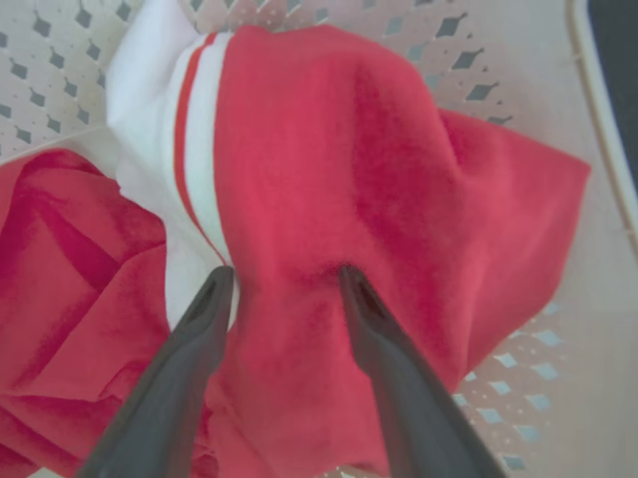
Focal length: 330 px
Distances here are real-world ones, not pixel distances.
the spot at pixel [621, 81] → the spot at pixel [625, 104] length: 1.5 centimeters.
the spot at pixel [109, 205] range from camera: 14.4 centimeters.
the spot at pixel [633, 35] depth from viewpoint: 19.5 centimeters.
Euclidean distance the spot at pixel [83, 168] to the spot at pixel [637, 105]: 33.3 centimeters.
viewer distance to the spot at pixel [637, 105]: 21.2 centimeters.
